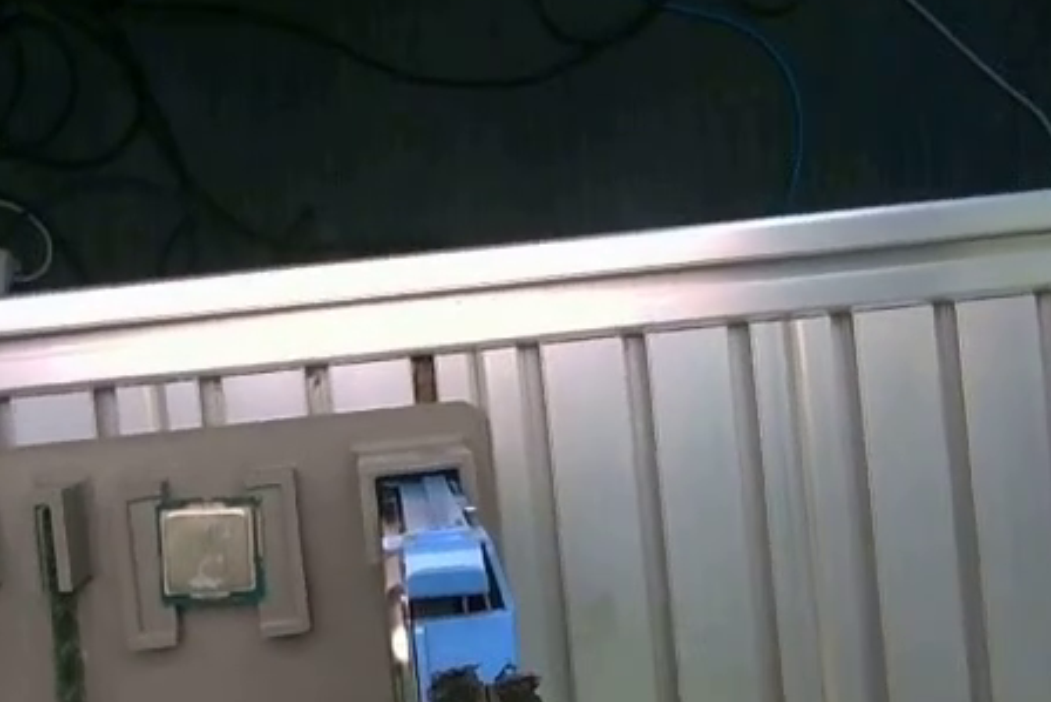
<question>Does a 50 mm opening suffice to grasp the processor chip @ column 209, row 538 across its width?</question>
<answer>Yes</answer>
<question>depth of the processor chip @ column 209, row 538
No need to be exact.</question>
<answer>326 mm</answer>
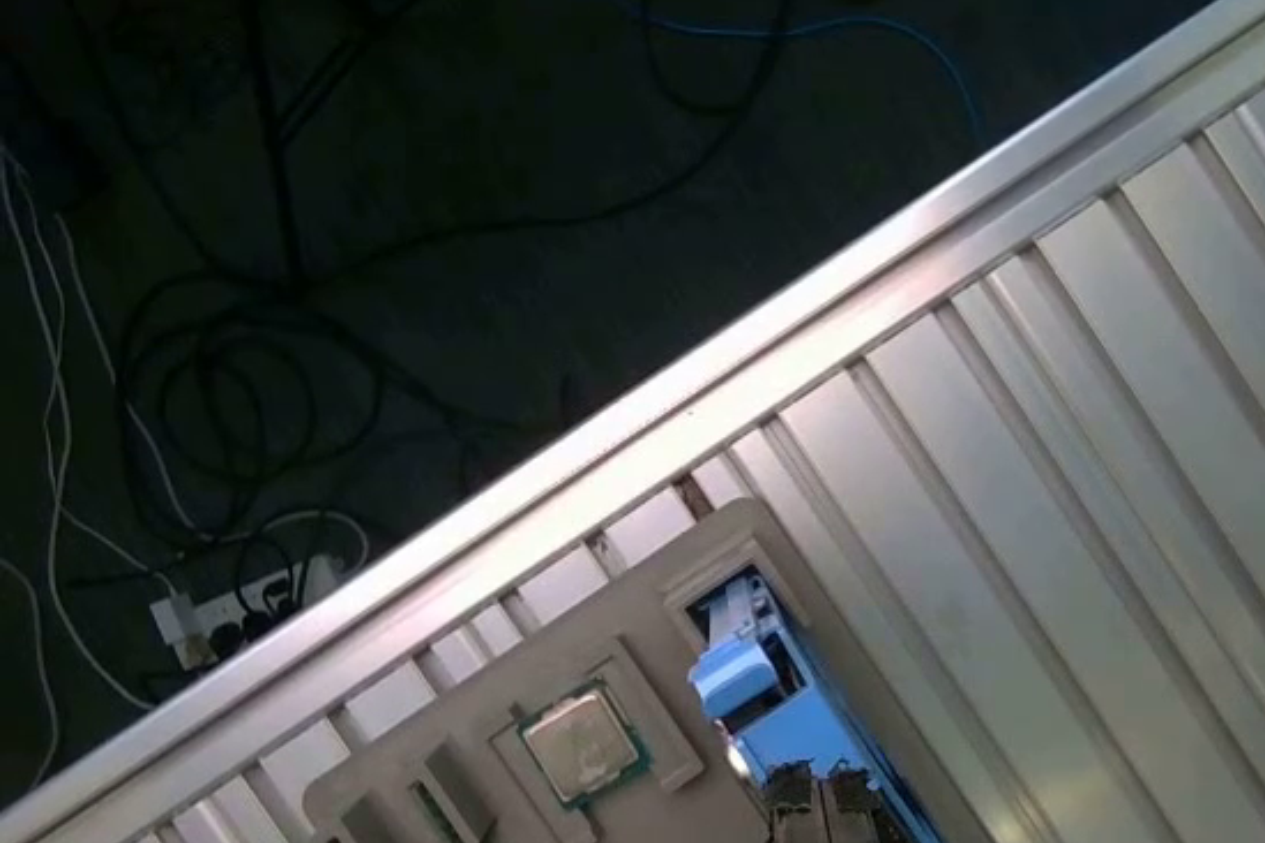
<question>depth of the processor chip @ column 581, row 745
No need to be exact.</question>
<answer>328 mm</answer>
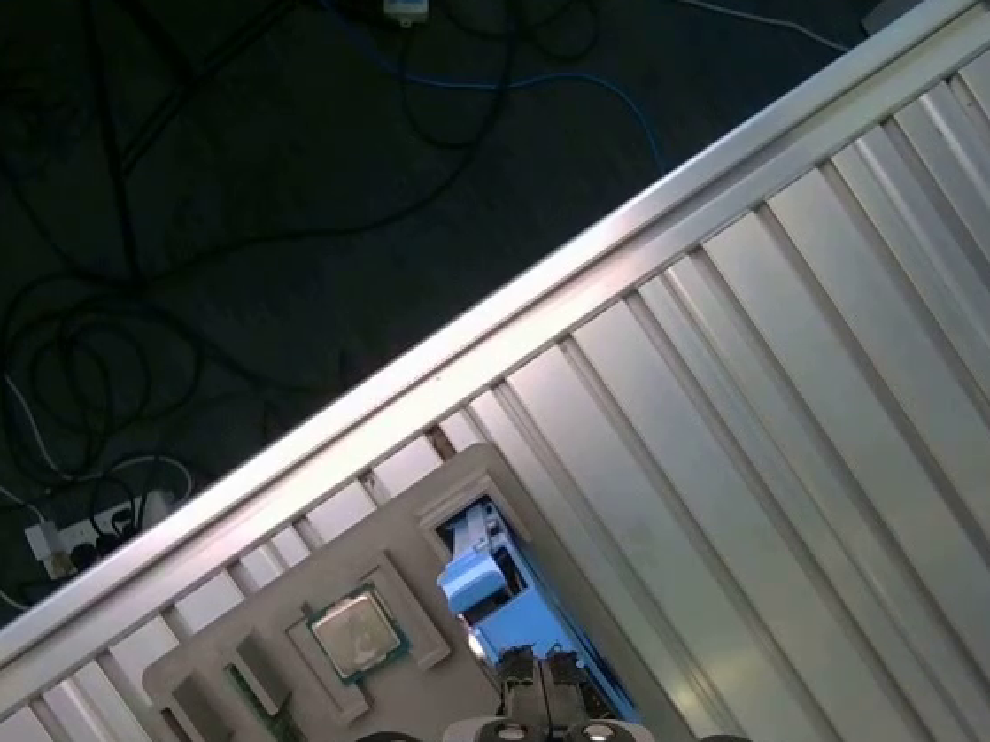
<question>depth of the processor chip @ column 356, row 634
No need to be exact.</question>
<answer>328 mm</answer>
